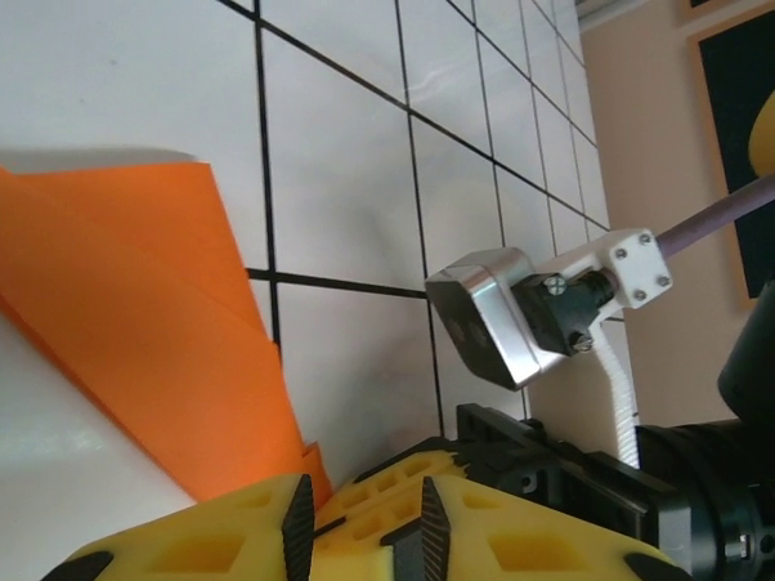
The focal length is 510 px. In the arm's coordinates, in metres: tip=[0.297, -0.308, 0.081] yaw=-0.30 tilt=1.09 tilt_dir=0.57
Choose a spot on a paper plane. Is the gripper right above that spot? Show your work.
Paper plane: pixel (119, 322)
Spot straight below the gripper: (158, 484)
Offset right in the picture ≈ -0.018 m
Offset up in the picture ≈ 0.041 m
Picture right, in the arm's axes = (cos(yaw), sin(yaw)) = (cos(-0.30), sin(-0.30)) = (0.955, -0.296)
Picture up, in the arm's axes = (-sin(yaw), cos(yaw)) = (0.296, 0.955)
Move = offset right · picture right + offset up · picture up = -0.018 · (0.955, -0.296) + 0.041 · (0.296, 0.955) = (-0.005, 0.044) m
New position = tip + move = (0.297, -0.308) + (-0.005, 0.044) = (0.292, -0.264) m
Length of the move = √((-0.005)² + 0.044²) = 0.044 m
Lined up (within 0.02 m)? 0.044 ≥ 0.02, so no
